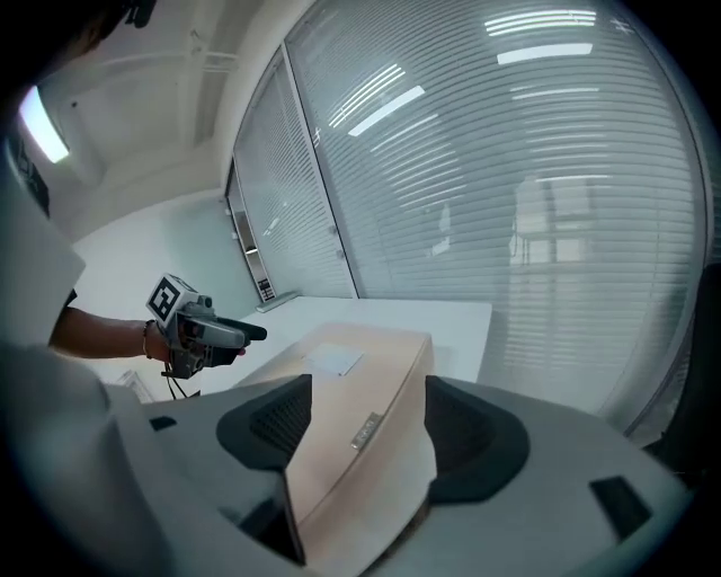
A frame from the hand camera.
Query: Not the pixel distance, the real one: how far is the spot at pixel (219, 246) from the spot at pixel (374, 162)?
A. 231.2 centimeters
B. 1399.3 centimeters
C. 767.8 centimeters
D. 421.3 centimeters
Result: A
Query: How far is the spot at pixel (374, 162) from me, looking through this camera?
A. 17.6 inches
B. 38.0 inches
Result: A
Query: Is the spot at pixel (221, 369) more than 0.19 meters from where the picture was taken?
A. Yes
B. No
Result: A
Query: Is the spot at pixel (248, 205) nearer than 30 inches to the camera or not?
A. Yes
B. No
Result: B
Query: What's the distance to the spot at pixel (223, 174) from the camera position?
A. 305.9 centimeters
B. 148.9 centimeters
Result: B
